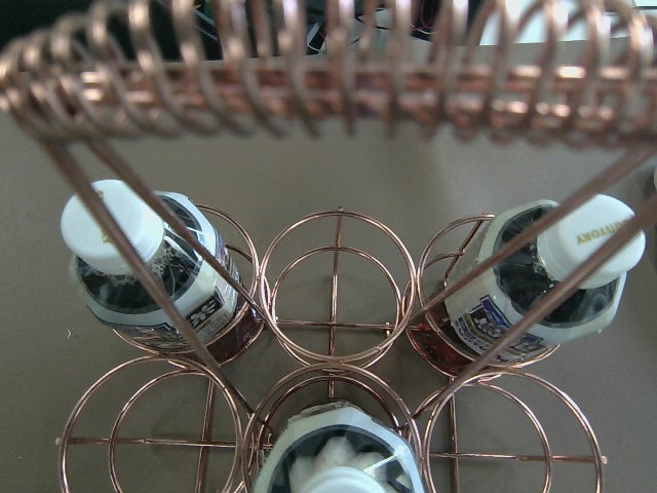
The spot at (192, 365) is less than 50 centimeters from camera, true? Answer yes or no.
yes

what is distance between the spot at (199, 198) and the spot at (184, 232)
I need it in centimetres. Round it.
30

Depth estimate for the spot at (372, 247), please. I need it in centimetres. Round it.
39

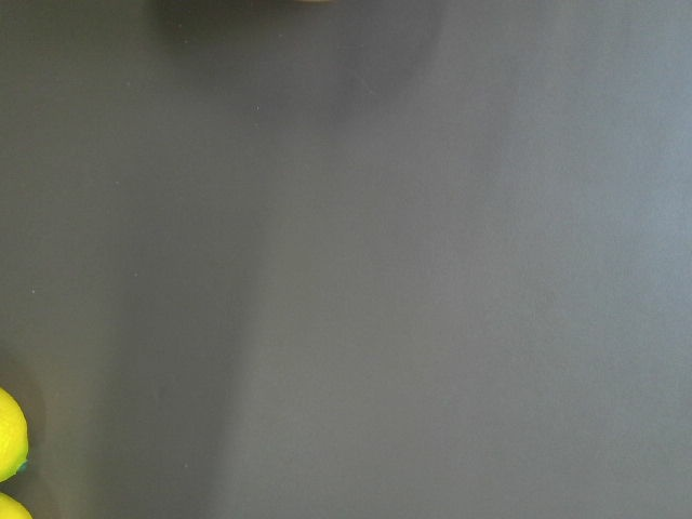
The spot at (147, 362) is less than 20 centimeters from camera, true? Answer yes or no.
no

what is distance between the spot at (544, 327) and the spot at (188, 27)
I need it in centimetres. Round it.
33

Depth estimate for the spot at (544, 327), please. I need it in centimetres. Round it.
36

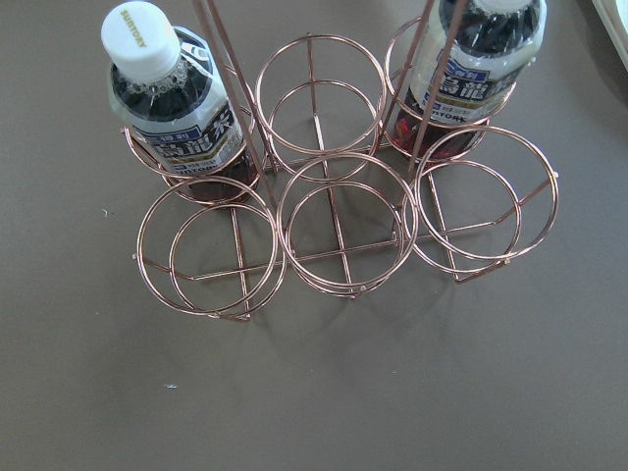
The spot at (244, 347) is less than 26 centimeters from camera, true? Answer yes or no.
no

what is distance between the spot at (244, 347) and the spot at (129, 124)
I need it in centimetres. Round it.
21

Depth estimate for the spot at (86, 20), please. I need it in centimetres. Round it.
45

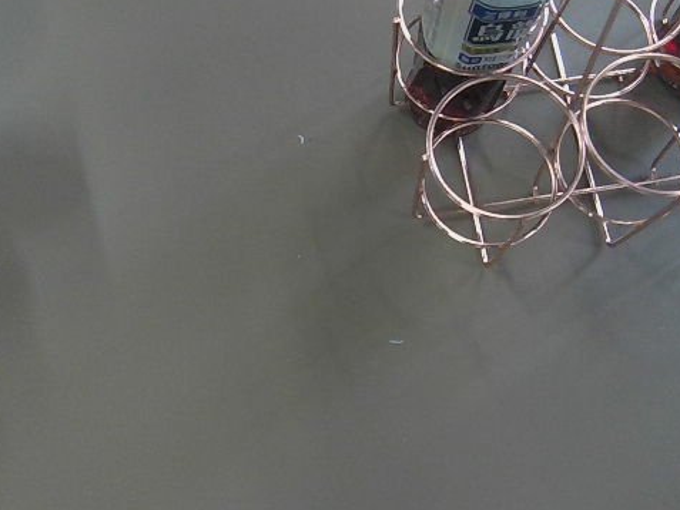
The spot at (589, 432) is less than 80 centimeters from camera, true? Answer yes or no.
yes

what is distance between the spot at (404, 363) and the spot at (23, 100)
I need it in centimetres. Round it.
34

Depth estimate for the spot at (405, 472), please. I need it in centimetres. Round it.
43

